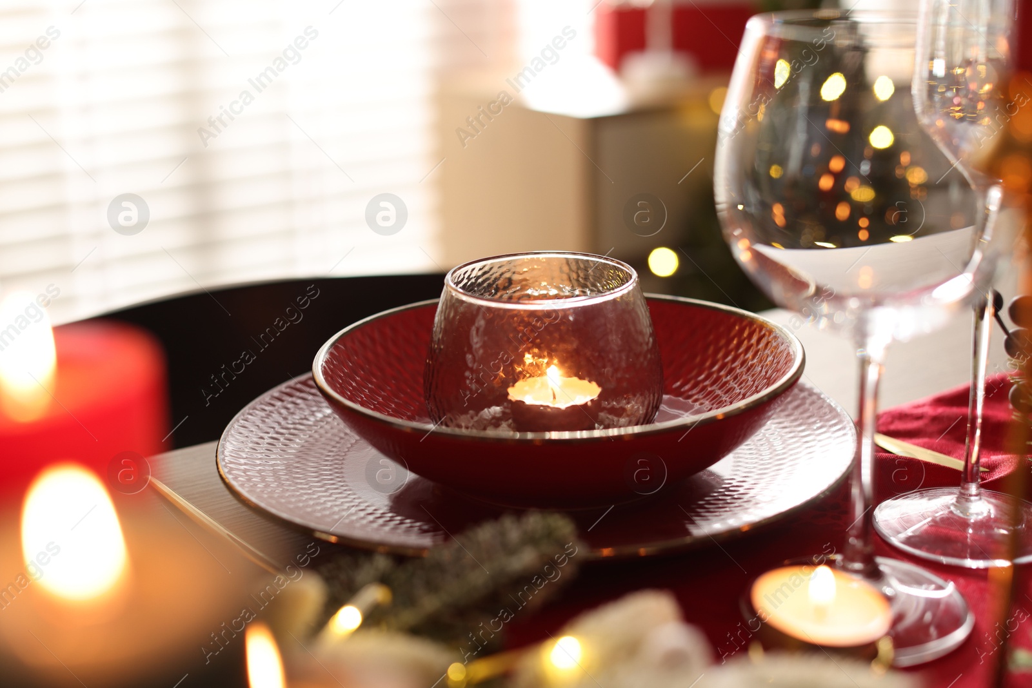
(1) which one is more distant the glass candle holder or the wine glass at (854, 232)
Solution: The glass candle holder is the farther one.
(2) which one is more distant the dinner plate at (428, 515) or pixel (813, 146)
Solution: The dinner plate at (428, 515) is the farther one.
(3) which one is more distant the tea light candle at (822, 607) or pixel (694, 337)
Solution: Pixel (694, 337) is the farther one.
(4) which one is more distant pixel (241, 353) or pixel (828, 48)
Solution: Pixel (241, 353) is the farther one.
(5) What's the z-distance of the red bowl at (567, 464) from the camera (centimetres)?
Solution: Around 57.2 cm.
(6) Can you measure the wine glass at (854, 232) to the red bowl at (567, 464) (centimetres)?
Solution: The distance is about 12.9 cm.
